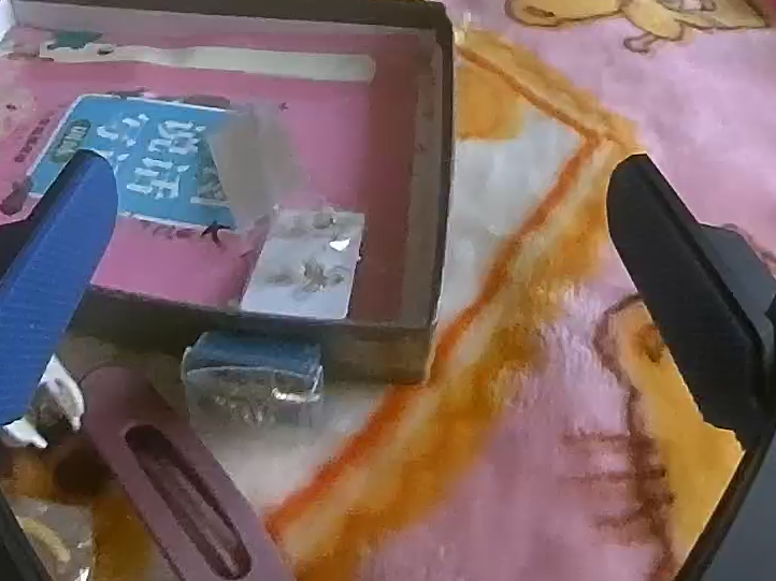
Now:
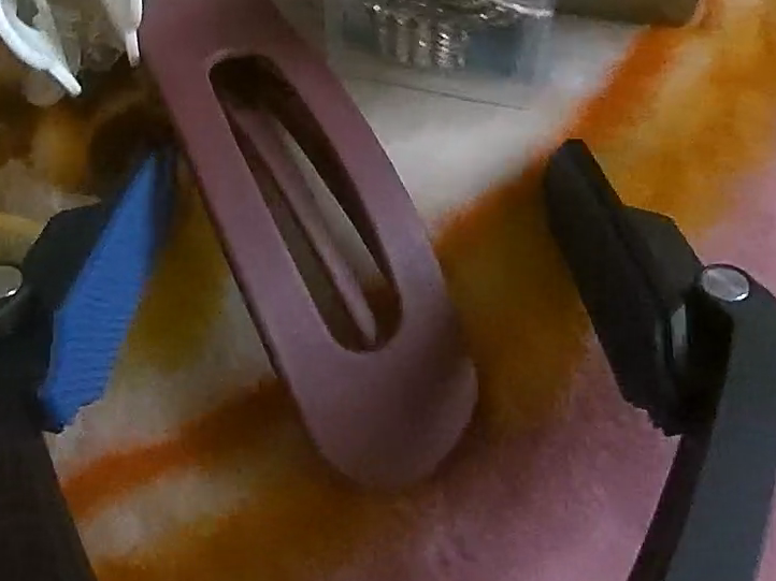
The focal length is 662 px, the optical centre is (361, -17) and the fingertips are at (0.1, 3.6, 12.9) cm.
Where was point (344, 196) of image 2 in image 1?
[212, 503]
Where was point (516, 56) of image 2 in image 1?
[305, 416]
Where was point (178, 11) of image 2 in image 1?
[101, 401]
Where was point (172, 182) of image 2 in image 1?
[112, 495]
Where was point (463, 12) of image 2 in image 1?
[268, 401]
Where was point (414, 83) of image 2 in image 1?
[247, 432]
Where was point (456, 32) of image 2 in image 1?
[265, 409]
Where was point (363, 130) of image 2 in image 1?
[217, 467]
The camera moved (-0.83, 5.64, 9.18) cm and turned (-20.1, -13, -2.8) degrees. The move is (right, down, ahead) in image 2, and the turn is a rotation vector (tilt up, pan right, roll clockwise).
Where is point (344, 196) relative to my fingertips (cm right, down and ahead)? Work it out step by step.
Same point in image 1: (212, 503)
Lens distortion: too large to triangulate
Depth by eye ≈ 10.6 cm
Right of the camera = (x − centre x) × depth / focal length = (344 − 361) × 10.6 / 662 = -0.3 cm
Down from the camera = (y − centre y) × depth / focal length = (196 − (-17)) × 10.6 / 662 = 3.4 cm
Offset = (right, down, depth) − fingertips = (-0.3, 3.4, 10.6) − (0.1, 3.6, 12.9) = (-0.4, -0.2, -2.3) cm
Is that point where the fingertips would close? yes
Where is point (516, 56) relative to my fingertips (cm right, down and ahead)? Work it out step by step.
Same point in image 1: (305, 416)
Lens distortion: too large to triangulate
Depth by eye ≈ 12.4 cm
Right of the camera = (x − centre x) × depth / focal length = (516 − 361) × 12.4 / 662 = 2.9 cm
Down from the camera = (y − centre y) × depth / focal length = (56 − (-17)) × 12.4 / 662 = 1.4 cm
Offset = (right, down, depth) − fingertips = (2.9, 1.4, 12.4) − (0.1, 3.6, 12.9) = (2.8, -2.2, -0.5) cm
Is that point where the fingertips would close? no
